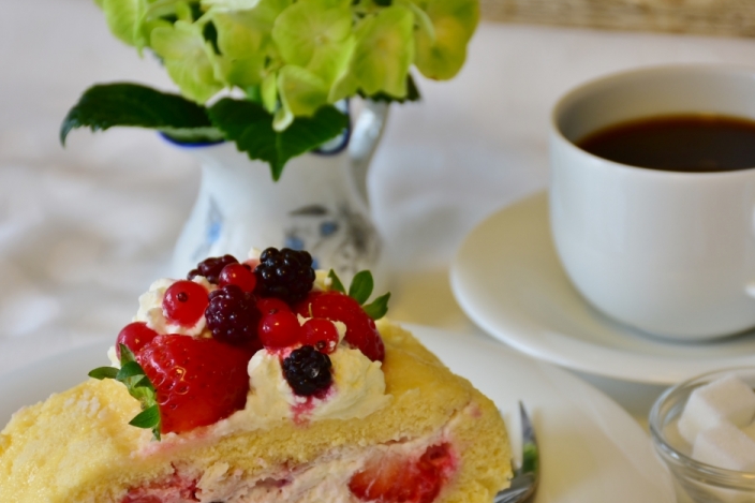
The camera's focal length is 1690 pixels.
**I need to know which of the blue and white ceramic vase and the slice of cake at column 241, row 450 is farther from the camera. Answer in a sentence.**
The more distant is the blue and white ceramic vase.

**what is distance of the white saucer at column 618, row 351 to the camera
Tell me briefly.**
It's about 514 millimeters away.

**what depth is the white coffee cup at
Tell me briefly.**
Its depth is about 509 millimeters.

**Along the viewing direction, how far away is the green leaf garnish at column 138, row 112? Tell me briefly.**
Looks like 543 millimeters.

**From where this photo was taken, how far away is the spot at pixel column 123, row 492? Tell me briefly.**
Depth: 444 millimeters.

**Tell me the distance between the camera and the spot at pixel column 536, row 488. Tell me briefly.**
Depth: 468 millimeters.

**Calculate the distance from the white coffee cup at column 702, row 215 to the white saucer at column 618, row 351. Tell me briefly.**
Around 48 millimeters, point to point.

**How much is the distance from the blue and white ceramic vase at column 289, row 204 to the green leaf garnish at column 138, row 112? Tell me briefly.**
I get 57 millimeters.

